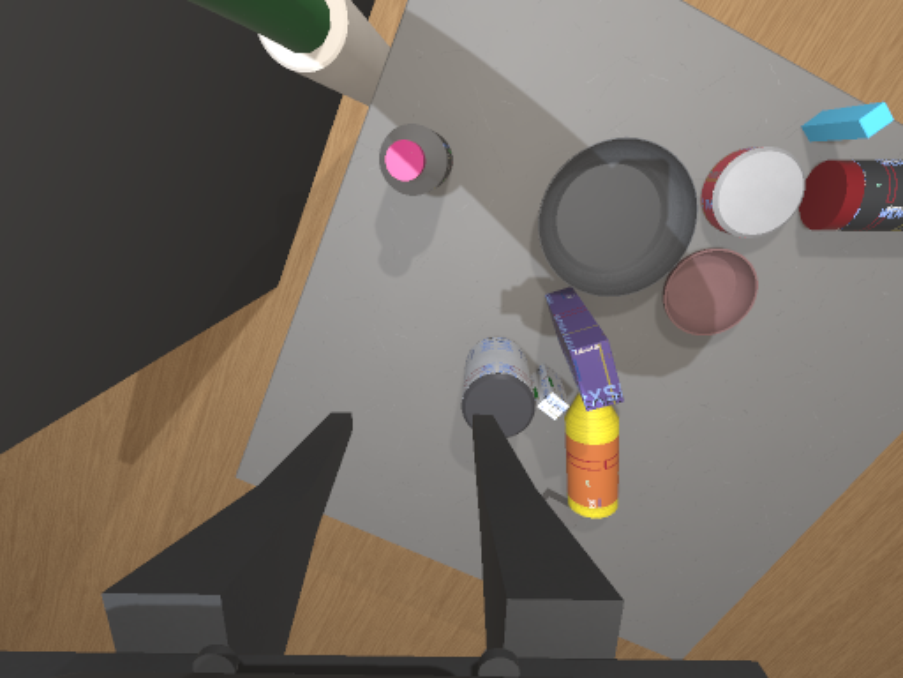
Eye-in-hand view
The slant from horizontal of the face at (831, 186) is 90°.
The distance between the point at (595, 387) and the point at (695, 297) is 0.219 m.
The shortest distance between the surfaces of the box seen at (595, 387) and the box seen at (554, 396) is 0.033 m.
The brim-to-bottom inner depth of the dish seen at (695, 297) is 0.023 m.
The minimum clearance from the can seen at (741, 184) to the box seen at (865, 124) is 0.029 m.
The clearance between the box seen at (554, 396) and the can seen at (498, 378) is 0.007 m.
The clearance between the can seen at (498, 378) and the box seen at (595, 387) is 0.042 m.
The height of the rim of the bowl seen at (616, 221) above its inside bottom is 0.036 m.
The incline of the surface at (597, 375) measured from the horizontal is 0°.
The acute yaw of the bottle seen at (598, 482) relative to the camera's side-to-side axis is 84°.
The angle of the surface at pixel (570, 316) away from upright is 0°.
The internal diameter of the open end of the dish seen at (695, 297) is 0.090 m.
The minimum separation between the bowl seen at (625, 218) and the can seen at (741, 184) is 0.019 m.
